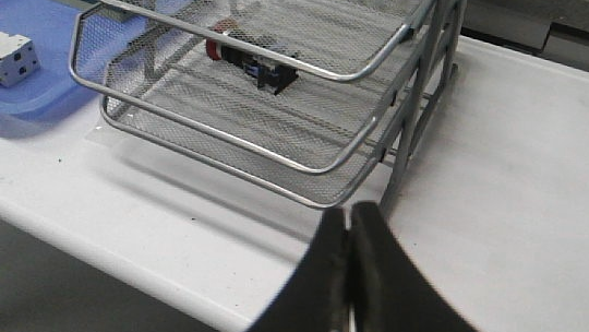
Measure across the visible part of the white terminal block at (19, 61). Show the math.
Physical size: about 4.6 cm
Endpoints: (19, 35), (19, 80)
Size in pixels = 80 - 35 = 45 px
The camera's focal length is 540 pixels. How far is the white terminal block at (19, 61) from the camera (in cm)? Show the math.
Distance from the camera = focal length * physical size / size in pixels = 540 * 4.6 / 45 = 55.2 cm
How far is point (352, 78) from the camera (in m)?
0.352
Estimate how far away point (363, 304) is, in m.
0.084
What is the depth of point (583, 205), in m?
0.503
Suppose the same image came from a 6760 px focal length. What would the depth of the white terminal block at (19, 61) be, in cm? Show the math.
Distance from the camera = focal length * physical size / size in pixels = 6760 * 4.6 / 45 = 691.0 cm
